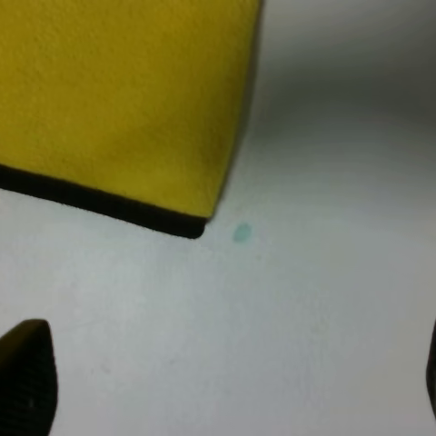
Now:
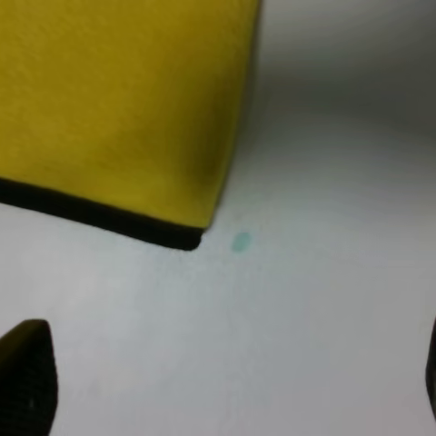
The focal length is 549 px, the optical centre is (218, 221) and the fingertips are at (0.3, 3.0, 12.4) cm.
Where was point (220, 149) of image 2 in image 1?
[224, 145]
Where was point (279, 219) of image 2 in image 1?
[278, 211]
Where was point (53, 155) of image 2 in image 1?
[69, 150]
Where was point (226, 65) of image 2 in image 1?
[228, 66]
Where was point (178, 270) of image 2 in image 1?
[182, 259]
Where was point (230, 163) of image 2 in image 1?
[232, 157]
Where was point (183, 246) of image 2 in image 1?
[188, 234]
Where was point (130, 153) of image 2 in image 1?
[138, 146]
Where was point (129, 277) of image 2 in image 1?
[137, 265]
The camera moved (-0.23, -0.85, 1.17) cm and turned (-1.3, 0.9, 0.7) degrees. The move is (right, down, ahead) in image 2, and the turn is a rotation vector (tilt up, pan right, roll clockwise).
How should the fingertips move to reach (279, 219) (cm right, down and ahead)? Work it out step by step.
In image 1: (278, 211)
Lens distortion: small
Without the rotation = (278, 211) rotated by (1.3, -0.9, -0.7) degrees = (269, 198)
Disparity in y = 198 − 219 = -21 px
Pixels from centre = 198 − 221 = -23 px
Depth = (focal length × move down − pixels from centre × move ahead) ÷ disparity = (549 × (-0.85) − (-23) × 1.17) ÷ (-21) = (-466.65 − (-26.91)) ÷ (-21) = -439.74 ÷ (-21) = 20.9 cm
Right of the camera = (x − centre x) × depth ÷ focal length = (279 − 218) × 20.9 ÷ 549 = 2.3 cm
Down from the camera = (y − centre y) × depth ÷ focal length = (219 − 221) × 20.9 ÷ 549 = -0.1 cm
Offset = (right, down, depth) − fingertips = (2.3, -0.1, 20.9) − (0.3, 3.0, 12.4) = (2.0, -3.1, 8.5) cm
Between the fingers? no
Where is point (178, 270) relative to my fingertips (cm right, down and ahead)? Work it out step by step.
In image 1: (182, 259)
Lens distortion: small
Without the rotation = (182, 259) rotated by (1.3, -0.9, -0.7) degrees = (174, 247)
Disparity in y = 247 − 270 = -23 px
Pixels from centre = 247 − 221 = 26 px
Depth = (focal length × move down − pixels from centre × move ahead) ÷ disparity = (549 × (-0.85) − 26 × 1.17) ÷ (-23) = (-466.65 − 30.42) ÷ (-23) = -497.07 ÷ (-23) = 21.6 cm
Right of the camera = (x − centre x) × depth ÷ focal length = (178 − 218) × 21.6 ÷ 549 = -1.6 cm
Down from the camera = (y − centre y) × depth ÷ focal length = (270 − 221) × 21.6 ÷ 549 = 1.9 cm
Offset = (right, down, depth) − fingertips = (-1.6, 1.9, 21.6) − (0.3, 3.0, 12.4) = (-1.9, -1.1, 9.2) cm
Between the fingers? no
